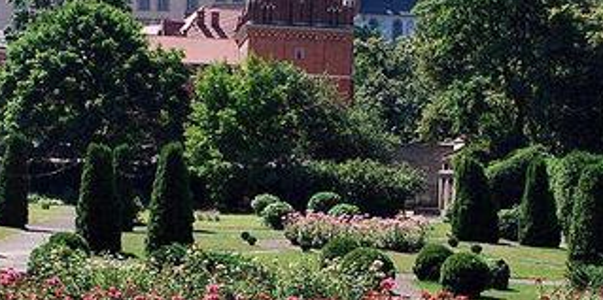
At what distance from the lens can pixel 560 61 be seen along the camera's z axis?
53849 millimetres

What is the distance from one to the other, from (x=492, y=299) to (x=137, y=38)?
121 feet

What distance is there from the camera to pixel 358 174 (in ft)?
180

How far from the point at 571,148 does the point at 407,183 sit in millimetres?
7310

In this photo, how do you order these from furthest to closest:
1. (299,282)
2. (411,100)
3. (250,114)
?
(411,100), (250,114), (299,282)

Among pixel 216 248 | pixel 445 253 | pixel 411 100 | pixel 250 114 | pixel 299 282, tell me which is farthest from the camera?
pixel 411 100

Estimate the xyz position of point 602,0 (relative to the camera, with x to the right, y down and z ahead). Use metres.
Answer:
(13.55, -6.72, 57.14)

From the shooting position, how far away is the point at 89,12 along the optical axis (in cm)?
6047

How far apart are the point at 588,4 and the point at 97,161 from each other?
32.8 metres

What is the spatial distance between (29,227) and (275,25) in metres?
31.4

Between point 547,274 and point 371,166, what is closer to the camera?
point 547,274

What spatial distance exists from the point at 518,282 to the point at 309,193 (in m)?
23.8

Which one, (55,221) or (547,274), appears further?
(55,221)

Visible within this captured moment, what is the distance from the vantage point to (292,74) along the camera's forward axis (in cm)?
5854

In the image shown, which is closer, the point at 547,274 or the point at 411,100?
the point at 547,274

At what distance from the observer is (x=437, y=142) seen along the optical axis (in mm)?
65000

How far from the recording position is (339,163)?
58.2m

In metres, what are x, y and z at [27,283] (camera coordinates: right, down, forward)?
(-4.21, 2.06, 19.32)

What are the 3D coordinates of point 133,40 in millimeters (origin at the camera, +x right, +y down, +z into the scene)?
(-8057, -5240, 60715)

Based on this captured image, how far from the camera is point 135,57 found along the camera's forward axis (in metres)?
59.7

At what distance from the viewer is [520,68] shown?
5557 cm

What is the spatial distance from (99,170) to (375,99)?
151ft

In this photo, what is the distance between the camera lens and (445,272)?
2700 centimetres
